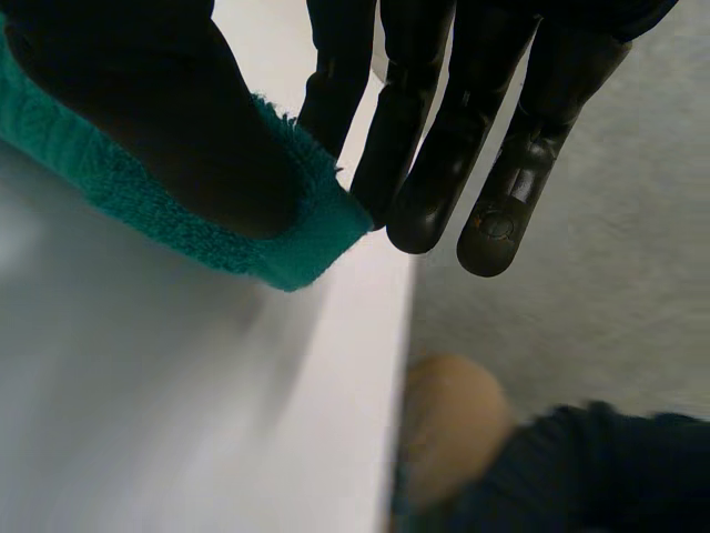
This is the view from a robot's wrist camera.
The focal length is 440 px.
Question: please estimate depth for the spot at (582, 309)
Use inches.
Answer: Around 31.0 in.

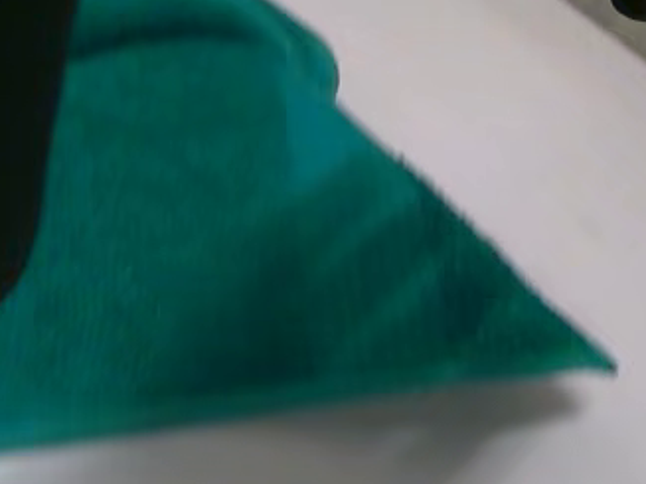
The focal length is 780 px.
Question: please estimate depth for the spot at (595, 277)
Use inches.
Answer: Around 16.1 in.

